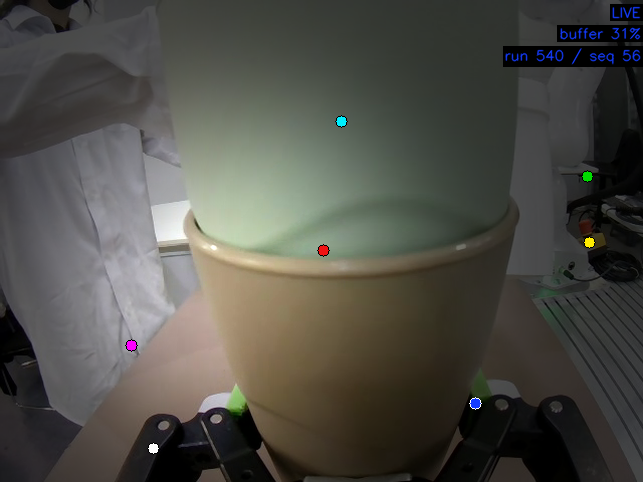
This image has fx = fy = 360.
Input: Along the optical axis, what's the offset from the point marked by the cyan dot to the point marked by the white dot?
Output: 1.0 inches
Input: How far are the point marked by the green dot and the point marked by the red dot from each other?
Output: 102.8 inches
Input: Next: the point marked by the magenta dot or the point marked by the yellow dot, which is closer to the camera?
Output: the point marked by the magenta dot
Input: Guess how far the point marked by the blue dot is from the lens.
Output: 3.8 inches
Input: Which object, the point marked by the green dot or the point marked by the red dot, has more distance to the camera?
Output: the point marked by the green dot
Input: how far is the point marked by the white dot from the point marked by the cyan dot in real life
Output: 3.5 inches
